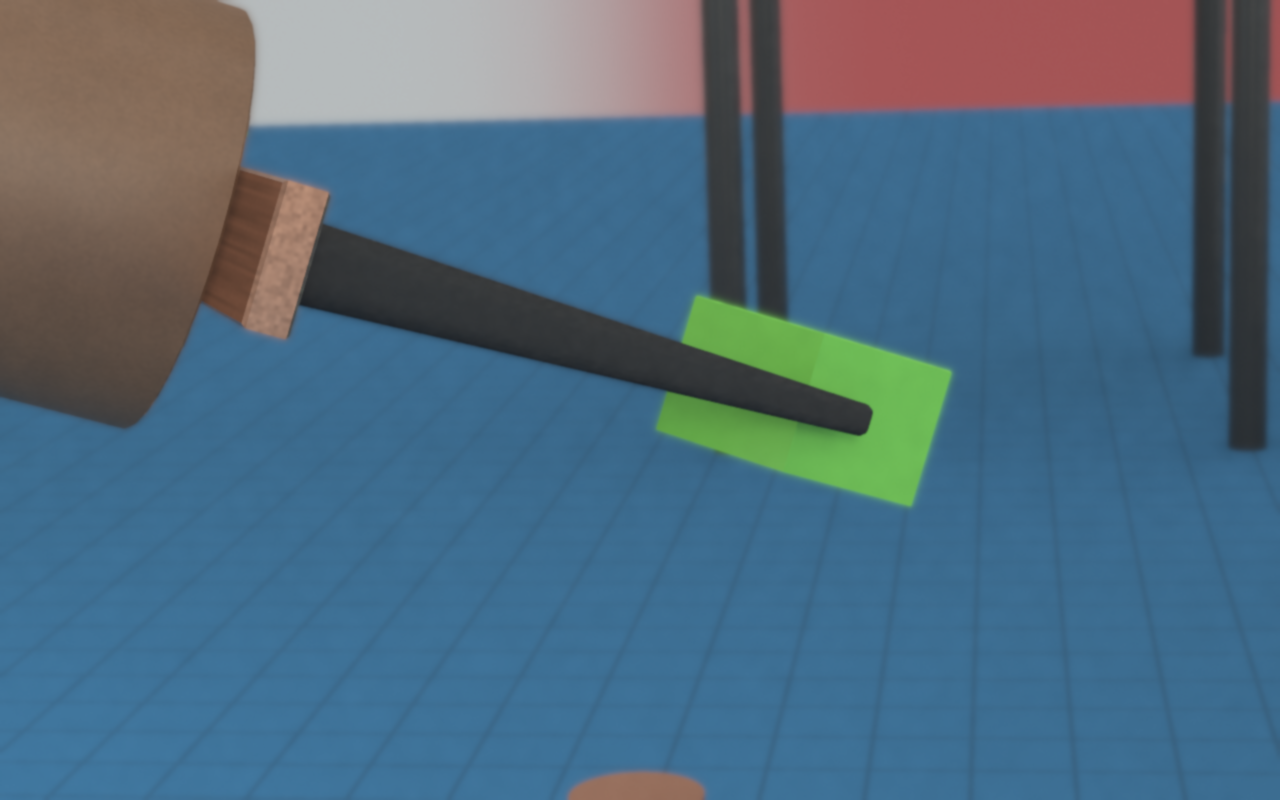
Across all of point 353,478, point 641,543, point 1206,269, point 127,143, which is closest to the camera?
point 127,143

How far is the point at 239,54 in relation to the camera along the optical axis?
341 mm

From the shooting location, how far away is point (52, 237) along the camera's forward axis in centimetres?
32.7

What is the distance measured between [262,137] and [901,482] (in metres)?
4.400

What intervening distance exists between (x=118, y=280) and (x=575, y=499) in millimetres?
1549

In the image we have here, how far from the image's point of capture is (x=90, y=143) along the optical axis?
0.327m

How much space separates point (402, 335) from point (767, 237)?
422 mm

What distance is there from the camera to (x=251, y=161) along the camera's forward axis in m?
4.292

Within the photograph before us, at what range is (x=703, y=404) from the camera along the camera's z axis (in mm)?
382

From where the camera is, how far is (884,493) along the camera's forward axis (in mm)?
381

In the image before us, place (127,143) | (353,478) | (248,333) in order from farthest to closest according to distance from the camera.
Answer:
(248,333)
(353,478)
(127,143)

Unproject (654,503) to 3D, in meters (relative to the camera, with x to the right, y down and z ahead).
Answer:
(0.010, 0.072, 1.857)

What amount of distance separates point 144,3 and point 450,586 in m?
1.329

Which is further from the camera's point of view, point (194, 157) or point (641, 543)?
point (641, 543)

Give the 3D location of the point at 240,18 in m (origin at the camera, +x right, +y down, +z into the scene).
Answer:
(-0.052, -0.050, 0.349)

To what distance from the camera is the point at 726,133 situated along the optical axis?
1.957 meters

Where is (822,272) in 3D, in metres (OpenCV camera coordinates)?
(0.197, -0.138, 2.892)

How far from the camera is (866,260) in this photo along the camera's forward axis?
2.969 meters

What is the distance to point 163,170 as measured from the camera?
33.0 cm

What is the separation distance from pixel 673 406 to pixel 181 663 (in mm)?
1169

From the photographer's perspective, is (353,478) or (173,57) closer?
(173,57)

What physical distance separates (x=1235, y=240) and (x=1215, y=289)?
0.388 m
